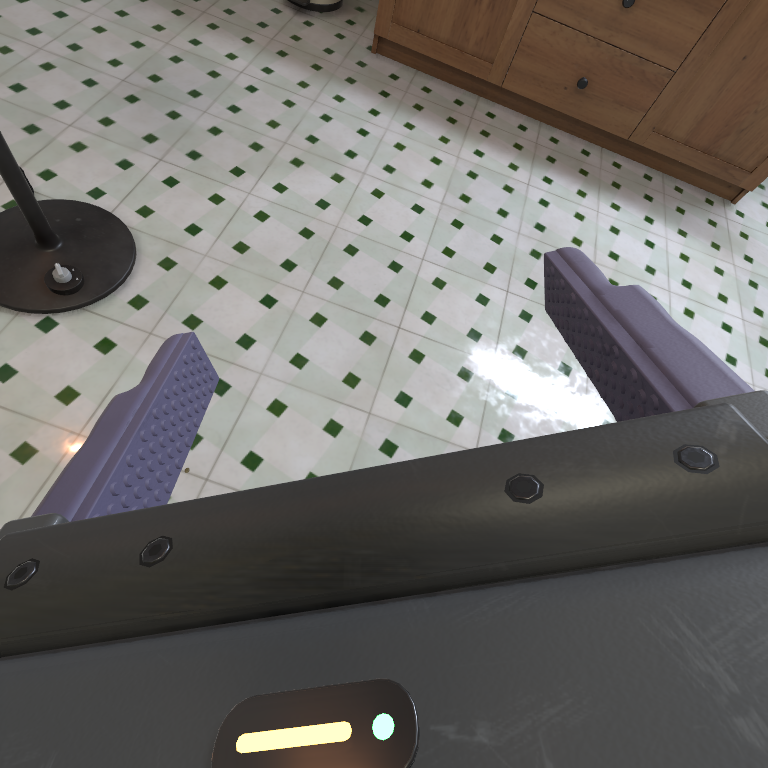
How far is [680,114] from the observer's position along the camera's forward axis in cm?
158.2

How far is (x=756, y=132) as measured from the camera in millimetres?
1556

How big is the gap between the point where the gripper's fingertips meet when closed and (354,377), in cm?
91.1

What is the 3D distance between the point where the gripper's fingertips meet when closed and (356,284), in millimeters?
1068

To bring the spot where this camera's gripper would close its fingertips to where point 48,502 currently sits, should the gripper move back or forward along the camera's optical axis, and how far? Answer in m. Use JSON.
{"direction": "back", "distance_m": 0.053}

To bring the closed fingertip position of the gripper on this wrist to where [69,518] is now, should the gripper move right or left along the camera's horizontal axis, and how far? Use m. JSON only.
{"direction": "left", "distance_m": 0.058}

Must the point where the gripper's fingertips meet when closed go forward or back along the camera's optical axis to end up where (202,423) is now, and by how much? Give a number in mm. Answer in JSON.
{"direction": "forward", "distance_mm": 784}

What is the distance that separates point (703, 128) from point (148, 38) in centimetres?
185.3

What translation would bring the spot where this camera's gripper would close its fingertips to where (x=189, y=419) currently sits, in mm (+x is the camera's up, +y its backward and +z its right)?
(-31, 13, -52)

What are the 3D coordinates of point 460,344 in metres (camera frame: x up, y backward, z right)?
(0.099, -1.170, 0.191)

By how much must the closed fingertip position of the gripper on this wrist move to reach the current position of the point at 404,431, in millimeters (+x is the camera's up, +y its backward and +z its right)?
(-124, -871, 49)

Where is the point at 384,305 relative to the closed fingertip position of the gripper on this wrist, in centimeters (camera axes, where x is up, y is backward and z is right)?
(17.7, -102.7, 0.6)

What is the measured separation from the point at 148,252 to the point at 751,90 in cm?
185.0

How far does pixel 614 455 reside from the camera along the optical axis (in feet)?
0.197

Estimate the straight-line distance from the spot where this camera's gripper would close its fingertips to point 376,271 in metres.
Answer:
1.110

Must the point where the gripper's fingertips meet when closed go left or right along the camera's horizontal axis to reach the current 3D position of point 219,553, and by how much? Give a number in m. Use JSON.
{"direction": "left", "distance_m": 0.017}

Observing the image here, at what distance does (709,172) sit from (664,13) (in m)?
0.568

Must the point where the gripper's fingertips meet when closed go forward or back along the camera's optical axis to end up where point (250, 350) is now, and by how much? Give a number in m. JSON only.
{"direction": "forward", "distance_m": 0.885}

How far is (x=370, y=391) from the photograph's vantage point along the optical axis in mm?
1052

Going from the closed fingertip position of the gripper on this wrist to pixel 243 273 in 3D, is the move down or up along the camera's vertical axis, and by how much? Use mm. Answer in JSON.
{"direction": "up", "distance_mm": 246}
